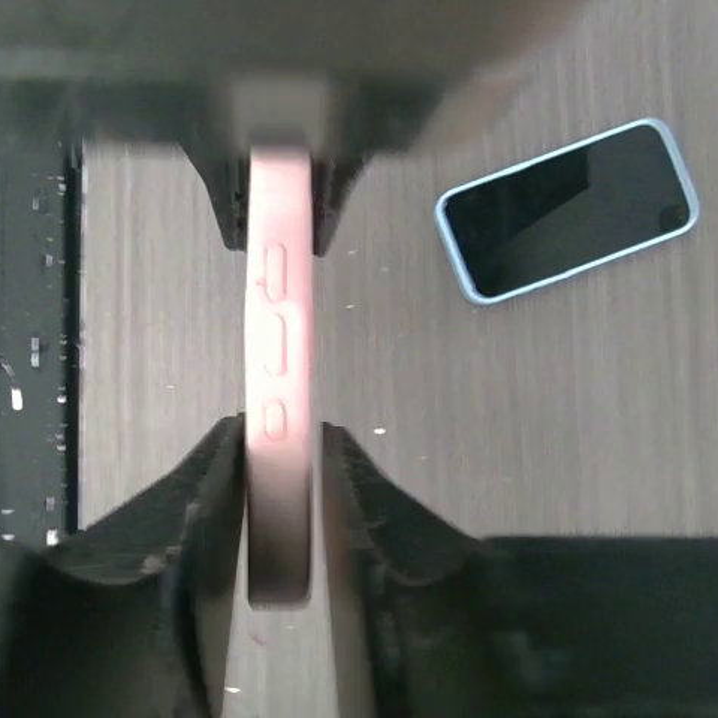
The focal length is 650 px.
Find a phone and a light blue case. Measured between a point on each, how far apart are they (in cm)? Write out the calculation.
Phone: at (596, 201), depth ≈ 40.0 cm
Light blue case: at (477, 298), depth ≈ 40.0 cm
Offset across the image ≈ 9.6 cm
Depth offset = 40.0 - 40.0 = 0.0 cm
Total distance = √(offset across the image² + depth offset²) = √(9.6² + 0.0²) = 9.6 cm
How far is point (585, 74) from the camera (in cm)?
41.4
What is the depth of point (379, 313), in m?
0.412
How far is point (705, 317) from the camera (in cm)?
40.4
